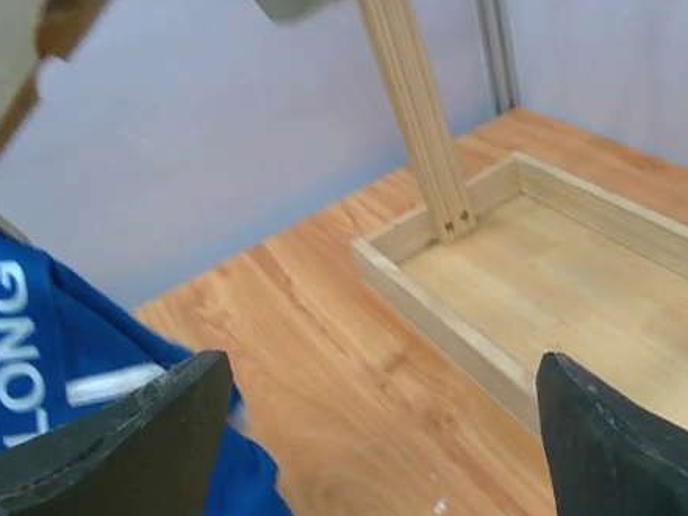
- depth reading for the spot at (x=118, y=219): 0.835 m
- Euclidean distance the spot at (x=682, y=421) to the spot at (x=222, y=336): 0.473 m
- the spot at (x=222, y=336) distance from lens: 0.752 m
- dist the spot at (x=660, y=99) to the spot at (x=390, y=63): 0.338 m
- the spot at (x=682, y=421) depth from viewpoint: 0.487 m
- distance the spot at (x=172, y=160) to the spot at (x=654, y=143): 0.581 m
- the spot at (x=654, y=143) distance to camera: 0.783 m
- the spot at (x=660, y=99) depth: 0.742 m
